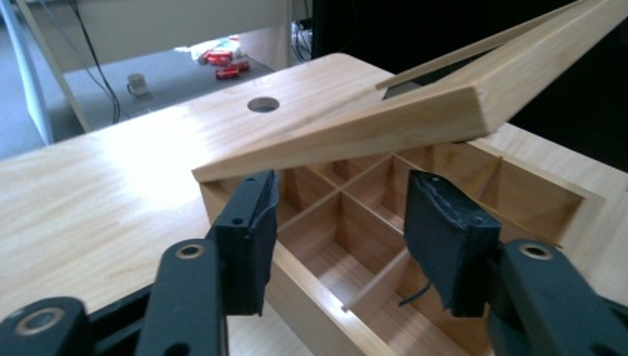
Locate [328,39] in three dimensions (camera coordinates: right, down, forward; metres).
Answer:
(0.065, -0.647, 1.495)

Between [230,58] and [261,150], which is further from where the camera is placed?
[230,58]

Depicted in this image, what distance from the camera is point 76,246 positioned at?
295mm

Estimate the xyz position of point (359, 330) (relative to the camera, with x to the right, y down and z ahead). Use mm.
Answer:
(24, 82, 172)

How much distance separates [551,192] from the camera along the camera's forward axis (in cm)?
27.0

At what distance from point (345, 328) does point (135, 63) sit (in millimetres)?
2519

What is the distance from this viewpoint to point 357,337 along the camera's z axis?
17.0 cm

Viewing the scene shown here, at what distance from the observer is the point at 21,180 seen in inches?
14.17

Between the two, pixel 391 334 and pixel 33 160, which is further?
pixel 33 160

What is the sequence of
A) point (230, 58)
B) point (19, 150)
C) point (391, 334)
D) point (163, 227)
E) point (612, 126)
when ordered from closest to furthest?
1. point (391, 334)
2. point (163, 227)
3. point (612, 126)
4. point (19, 150)
5. point (230, 58)

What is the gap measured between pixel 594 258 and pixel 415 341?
8.08 inches

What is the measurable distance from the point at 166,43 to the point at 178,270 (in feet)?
5.74

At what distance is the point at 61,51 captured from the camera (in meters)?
1.26

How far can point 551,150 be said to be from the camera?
42.0 cm

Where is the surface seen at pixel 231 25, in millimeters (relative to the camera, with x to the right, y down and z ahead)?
(-440, -813, 1712)

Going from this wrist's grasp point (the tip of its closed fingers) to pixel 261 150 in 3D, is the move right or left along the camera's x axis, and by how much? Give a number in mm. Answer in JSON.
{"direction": "left", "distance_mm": 38}

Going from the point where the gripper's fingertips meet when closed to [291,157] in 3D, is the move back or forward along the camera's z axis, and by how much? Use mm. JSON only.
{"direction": "forward", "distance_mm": 41}

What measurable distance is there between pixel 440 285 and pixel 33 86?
69.91 inches

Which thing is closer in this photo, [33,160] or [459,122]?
[459,122]

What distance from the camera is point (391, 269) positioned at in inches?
8.21

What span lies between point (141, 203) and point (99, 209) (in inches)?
1.57

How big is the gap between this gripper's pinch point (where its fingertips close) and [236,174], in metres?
0.11

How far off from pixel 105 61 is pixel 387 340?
1.63 meters

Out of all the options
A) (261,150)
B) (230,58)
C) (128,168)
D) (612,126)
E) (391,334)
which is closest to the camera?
(261,150)

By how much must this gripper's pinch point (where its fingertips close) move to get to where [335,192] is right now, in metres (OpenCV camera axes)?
(0.007, 0.003, 0.138)

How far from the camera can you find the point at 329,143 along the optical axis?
0.13 m

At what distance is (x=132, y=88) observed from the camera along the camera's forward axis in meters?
1.82
